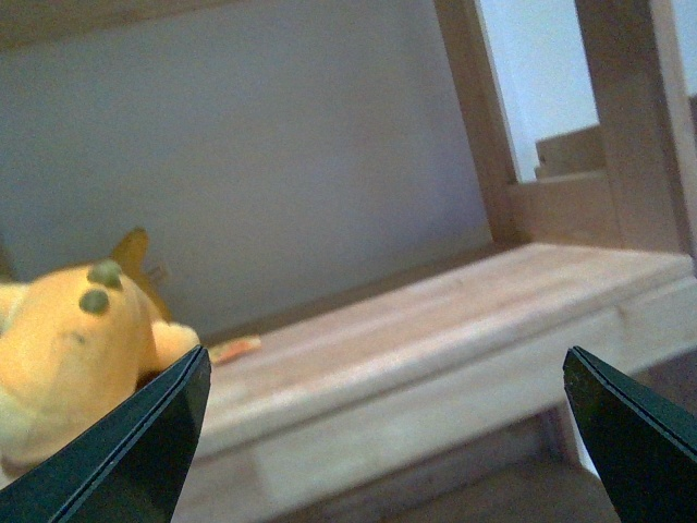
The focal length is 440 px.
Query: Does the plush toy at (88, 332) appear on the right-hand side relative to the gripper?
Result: No
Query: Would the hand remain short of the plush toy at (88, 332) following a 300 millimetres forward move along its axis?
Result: No
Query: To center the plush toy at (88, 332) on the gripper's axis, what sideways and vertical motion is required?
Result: 160 millimetres left; 90 millimetres down
